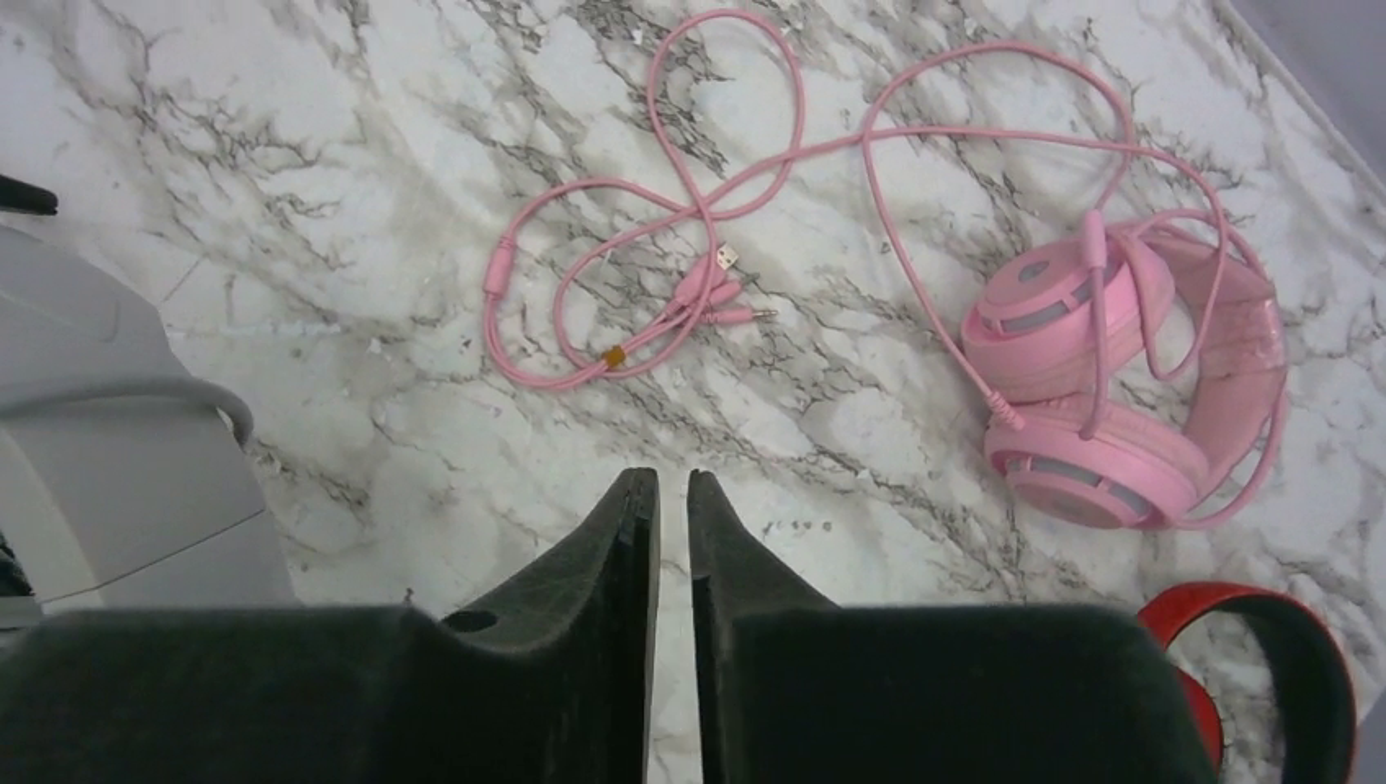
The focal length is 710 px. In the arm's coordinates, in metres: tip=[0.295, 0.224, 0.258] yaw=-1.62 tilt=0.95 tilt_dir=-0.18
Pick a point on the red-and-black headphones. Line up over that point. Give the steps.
Red-and-black headphones: at (1277, 655)
Going straight down, the gripper lands at: (608, 460)
Error right in the picture ≈ 0.011 m
Error up in the picture ≈ -0.001 m
Picture right, in the arm's axes = (cos(yaw), sin(yaw)) = (cos(-1.62), sin(-1.62)) = (-0.049, -0.999)
Picture up, in the arm's axes = (-sin(yaw), cos(yaw)) = (0.999, -0.049)
Move = error right × picture right + error up × picture up = 0.011 × (-0.049, -0.999) + (-0.001) × (0.999, -0.049) = (-0.002, -0.011) m
New position = tip + move = (0.295, 0.224) + (-0.002, -0.011) = (0.293, 0.213) m
Length of the move = √((-0.002)² + (-0.011)²) = 0.011 m
Lined up before moving (within 0.02 m)? 0.011 < 0.02, so yes
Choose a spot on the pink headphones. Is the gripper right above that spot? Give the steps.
Pink headphones: at (1125, 451)
Going straight down, the gripper lands at: (608, 460)
Error right in the picture ≈ 0.236 m
Error up in the picture ≈ 0.003 m
Picture right, in the arm's axes = (cos(yaw), sin(yaw)) = (cos(-1.62), sin(-1.62)) = (-0.049, -0.999)
Picture up, in the arm's axes = (-sin(yaw), cos(yaw)) = (0.999, -0.049)
Move = error right × picture right + error up × picture up = 0.236 × (-0.049, -0.999) + 0.003 × (0.999, -0.049) = (-0.009, -0.236) m
New position = tip + move = (0.295, 0.224) + (-0.009, -0.236) = (0.286, -0.012) m
Length of the move = √((-0.009)² + (-0.236)²) = 0.236 m
Lined up (within 0.02 m)? 0.236 ≥ 0.02, so no
